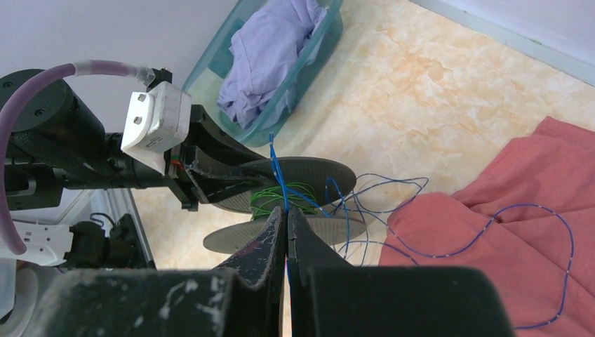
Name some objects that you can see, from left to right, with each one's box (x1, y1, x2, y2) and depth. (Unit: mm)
teal plastic bin: [182, 0, 343, 147], 664 mm
lavender cloth: [218, 0, 326, 128], 539 mm
red cloth: [380, 117, 595, 336], 306 mm

